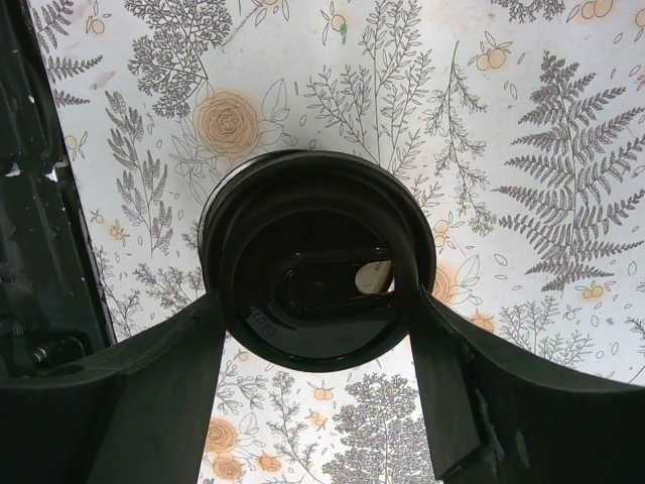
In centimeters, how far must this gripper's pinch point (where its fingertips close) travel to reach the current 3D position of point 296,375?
18.8

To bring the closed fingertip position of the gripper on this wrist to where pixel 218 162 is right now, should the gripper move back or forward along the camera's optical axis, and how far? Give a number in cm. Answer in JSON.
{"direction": "forward", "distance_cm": 10.6}

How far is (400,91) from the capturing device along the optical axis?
23.6 centimetres

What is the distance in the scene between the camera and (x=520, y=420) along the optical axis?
6.5 centimetres

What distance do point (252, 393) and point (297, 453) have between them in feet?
0.24

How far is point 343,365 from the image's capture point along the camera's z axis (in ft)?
0.50

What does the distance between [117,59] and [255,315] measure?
0.19 meters

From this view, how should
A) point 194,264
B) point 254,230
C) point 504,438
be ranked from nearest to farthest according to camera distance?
point 504,438 < point 254,230 < point 194,264

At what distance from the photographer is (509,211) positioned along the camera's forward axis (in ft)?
0.86

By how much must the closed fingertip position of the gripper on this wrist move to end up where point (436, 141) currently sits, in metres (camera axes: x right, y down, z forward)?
(0.072, -0.084, 0.097)

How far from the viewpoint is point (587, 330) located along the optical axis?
0.29 metres

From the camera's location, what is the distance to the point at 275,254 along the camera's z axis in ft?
0.45

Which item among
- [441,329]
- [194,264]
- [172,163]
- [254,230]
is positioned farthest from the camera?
[194,264]

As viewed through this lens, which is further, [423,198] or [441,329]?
[423,198]

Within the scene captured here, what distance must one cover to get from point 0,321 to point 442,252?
1.105 ft

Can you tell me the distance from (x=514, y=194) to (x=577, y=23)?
0.327ft

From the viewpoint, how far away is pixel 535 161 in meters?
0.25

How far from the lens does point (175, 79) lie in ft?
0.78

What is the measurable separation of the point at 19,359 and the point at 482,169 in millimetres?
380

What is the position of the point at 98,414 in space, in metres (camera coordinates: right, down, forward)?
(-0.036, 0.027, 0.063)

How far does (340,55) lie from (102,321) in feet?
0.85

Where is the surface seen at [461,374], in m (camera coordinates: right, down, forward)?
(0.032, 0.030, 0.092)

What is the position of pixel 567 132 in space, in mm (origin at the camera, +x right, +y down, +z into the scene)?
(151, -70, 242)

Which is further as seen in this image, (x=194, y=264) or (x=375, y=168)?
(x=194, y=264)

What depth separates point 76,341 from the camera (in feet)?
1.02

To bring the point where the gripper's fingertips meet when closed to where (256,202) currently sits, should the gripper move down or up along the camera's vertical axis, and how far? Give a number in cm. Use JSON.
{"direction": "up", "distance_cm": 3.4}

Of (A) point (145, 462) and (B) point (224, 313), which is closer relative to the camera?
(A) point (145, 462)
